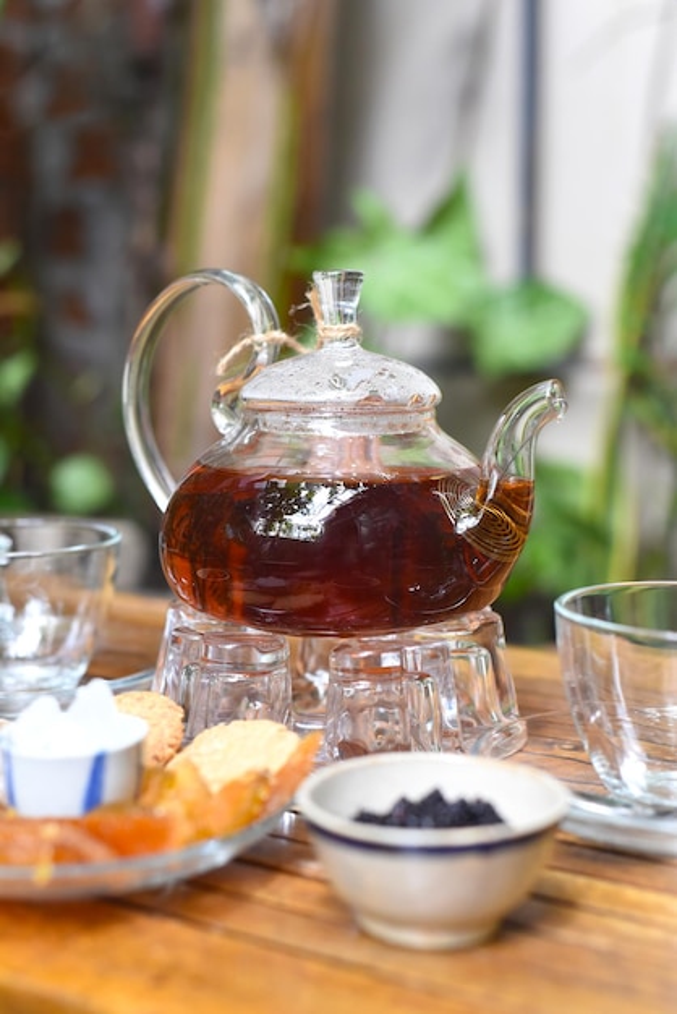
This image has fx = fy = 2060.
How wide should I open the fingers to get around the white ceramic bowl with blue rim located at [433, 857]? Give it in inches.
3.2 in
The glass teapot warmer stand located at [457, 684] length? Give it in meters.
0.161 m
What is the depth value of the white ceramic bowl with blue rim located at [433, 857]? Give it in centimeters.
70.3 cm
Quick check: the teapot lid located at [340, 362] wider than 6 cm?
yes
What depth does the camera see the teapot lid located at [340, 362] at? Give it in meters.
0.920 m
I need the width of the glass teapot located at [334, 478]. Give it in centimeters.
18.7 cm
